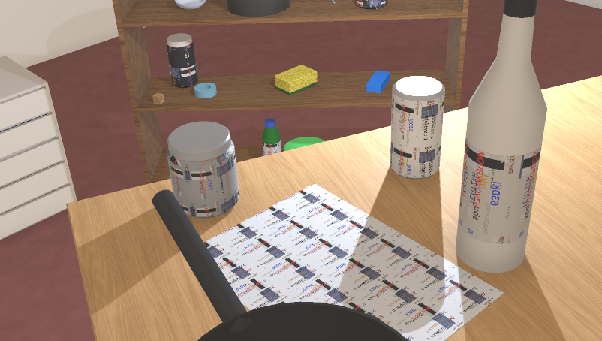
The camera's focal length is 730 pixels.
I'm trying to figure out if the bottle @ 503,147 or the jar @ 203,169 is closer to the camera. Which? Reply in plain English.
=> That's the bottle.
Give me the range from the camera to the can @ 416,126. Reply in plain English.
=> 0.917m, roughly.
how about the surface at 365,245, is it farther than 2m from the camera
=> No.
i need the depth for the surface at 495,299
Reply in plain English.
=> The camera is 0.767m from the surface at 495,299.
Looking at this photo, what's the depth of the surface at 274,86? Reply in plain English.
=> It's 2.007m away.
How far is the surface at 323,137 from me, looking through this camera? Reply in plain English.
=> Roughly 2.733m.
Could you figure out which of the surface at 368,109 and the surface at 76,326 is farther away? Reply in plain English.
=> The surface at 368,109 is farther.
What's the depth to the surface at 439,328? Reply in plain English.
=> Around 0.735m.
